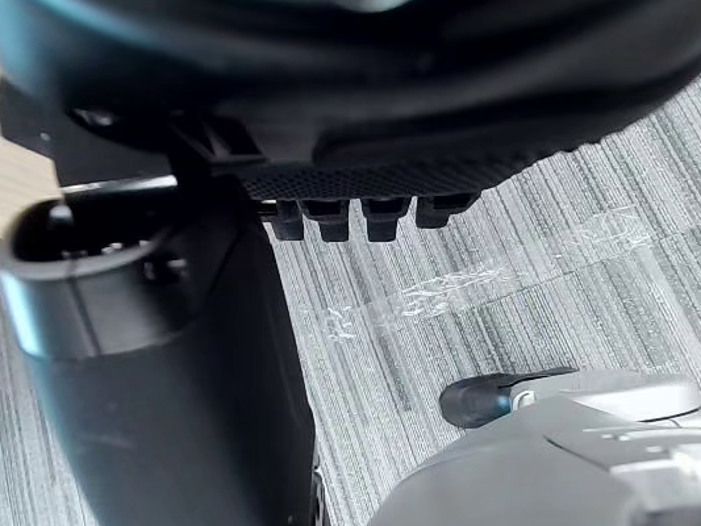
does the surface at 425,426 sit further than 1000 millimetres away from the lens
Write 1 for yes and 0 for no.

0

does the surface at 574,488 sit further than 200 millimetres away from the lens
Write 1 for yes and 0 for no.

0

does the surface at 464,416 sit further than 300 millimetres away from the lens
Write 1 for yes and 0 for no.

1

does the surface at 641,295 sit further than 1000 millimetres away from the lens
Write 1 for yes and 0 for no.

0

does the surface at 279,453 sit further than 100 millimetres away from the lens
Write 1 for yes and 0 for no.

0

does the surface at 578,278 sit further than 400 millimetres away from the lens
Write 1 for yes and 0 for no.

1

